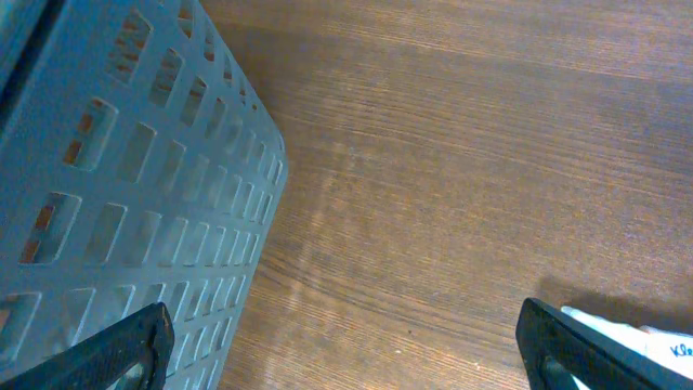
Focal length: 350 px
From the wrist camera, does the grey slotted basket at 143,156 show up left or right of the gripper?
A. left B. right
A
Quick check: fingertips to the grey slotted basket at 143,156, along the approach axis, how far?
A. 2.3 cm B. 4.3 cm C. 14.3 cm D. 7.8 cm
D
